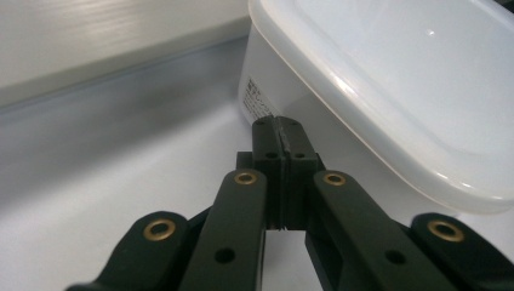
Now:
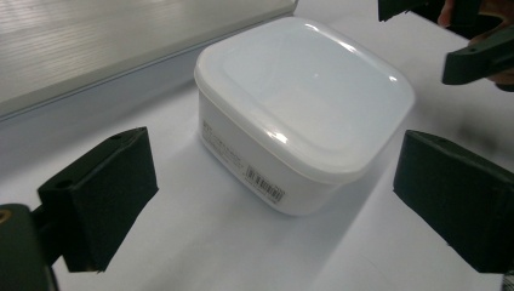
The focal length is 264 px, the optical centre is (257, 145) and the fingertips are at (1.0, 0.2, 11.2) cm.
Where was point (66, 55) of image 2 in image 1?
[116, 17]
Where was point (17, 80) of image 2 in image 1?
[48, 49]
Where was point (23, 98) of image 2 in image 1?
[53, 78]
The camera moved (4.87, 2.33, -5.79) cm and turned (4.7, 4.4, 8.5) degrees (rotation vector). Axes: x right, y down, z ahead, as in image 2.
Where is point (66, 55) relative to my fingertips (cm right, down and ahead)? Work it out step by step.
Same point in image 1: (116, 17)
Lens distortion: small, but the point shifts too little to triangulate reliably
Depth: about 19.3 cm
Right of the camera: about -14.1 cm
Down from the camera: about -6.7 cm
Offset = (right, down, depth) - fingertips = (-14.1, -6.7, 19.3) - (1.0, 0.2, 11.2) = (-15.1, -6.9, 8.1) cm
Between the fingers? no
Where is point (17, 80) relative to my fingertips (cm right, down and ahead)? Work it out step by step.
Same point in image 1: (48, 49)
Lens distortion: small
Without the rotation = (48, 49) rotated by (-4.7, -4.4, -8.5) degrees = (7, 102)
Shift in y = 102 - 80 = 22 px
Pixels from centre = 102 - 145 = -43 px
Depth = (focal length * move down - pixels from centre * move ahead) / shift = (264 * 2.33 - (-43) * (-5.79)) / 22 = (615.12 - 248.97) / 22 = 366.15 / 22 = 16.6 cm
Right of the camera = (x - centre x) * depth / focal length = (17 - 257) * 16.6 / 264 = -15.1 cm
Down from the camera = (y - centre y) * depth / focal length = (80 - 145) * 16.6 / 264 = -4.1 cm
Offset = (right, down, depth) - fingertips = (-15.1, -4.1, 16.6) - (1.0, 0.2, 11.2) = (-16.1, -4.3, 5.4) cm
Between the fingers? no
